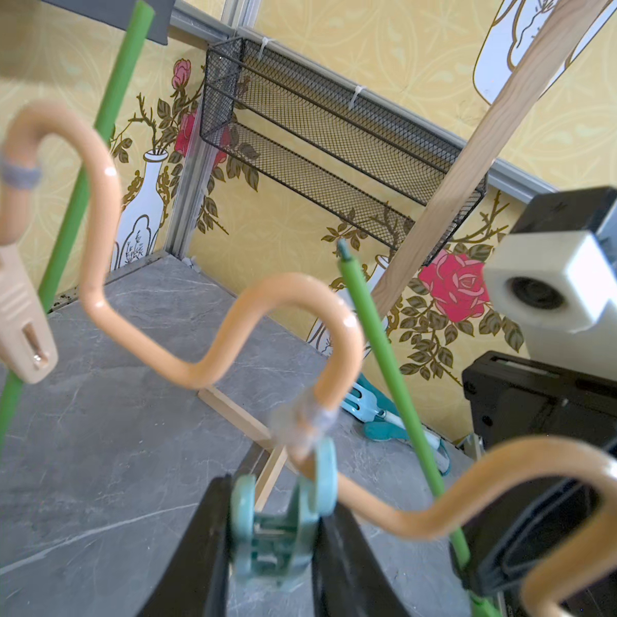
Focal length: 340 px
* **the pale blue plastic clip seen at (306,499) lateral offset (mm; count right as positive):** 9
